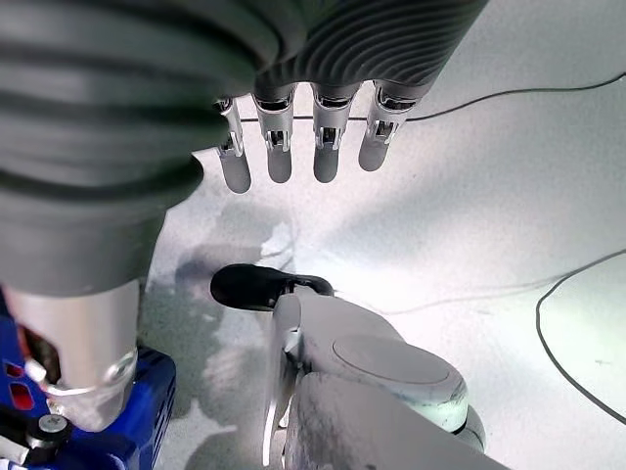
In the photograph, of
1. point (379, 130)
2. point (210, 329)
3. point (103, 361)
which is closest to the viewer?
point (103, 361)

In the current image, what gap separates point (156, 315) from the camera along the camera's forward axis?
1.719ft

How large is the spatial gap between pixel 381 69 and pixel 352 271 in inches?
18.92

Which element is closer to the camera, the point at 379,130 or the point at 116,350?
the point at 116,350

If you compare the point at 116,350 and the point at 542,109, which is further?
the point at 542,109

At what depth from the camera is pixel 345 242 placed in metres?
0.546

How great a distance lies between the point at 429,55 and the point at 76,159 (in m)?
0.082

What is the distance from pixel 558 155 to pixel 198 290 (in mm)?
689

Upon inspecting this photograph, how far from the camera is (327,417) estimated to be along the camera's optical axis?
13.5 centimetres

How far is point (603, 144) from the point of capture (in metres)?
0.571

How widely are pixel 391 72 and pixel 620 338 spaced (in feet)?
2.600

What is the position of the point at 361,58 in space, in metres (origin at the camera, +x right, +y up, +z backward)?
(0.016, 0.047, -0.078)

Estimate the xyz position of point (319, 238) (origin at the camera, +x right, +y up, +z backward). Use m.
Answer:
(0.040, 0.018, -0.544)

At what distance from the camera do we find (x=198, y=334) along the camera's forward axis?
0.531m

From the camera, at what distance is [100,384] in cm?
7.5

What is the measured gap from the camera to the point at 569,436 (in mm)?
578

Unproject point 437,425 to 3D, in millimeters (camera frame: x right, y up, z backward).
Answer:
(65, -81, -143)

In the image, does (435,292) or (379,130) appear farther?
(435,292)

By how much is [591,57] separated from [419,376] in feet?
2.455

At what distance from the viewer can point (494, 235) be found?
561 millimetres

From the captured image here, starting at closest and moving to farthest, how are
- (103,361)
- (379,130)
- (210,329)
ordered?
1. (103,361)
2. (379,130)
3. (210,329)

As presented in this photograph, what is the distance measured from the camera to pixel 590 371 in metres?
0.575

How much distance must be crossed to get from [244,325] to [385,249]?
282 mm
